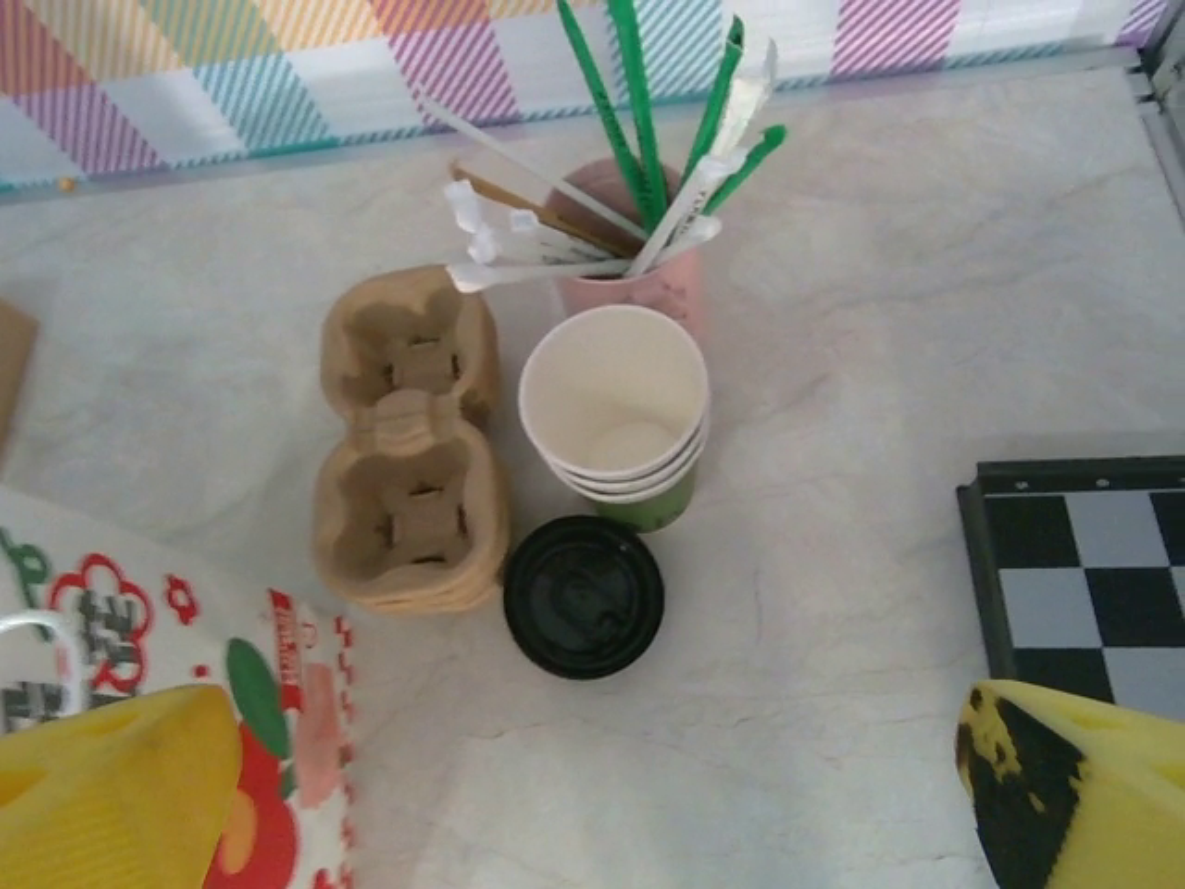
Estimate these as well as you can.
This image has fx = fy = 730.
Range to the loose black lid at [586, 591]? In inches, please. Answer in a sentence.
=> In camera coordinates, the loose black lid at [586, 591] has a depth of 16.5 in.
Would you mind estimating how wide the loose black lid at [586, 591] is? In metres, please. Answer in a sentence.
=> In reality, the loose black lid at [586, 591] is 0.090 m wide.
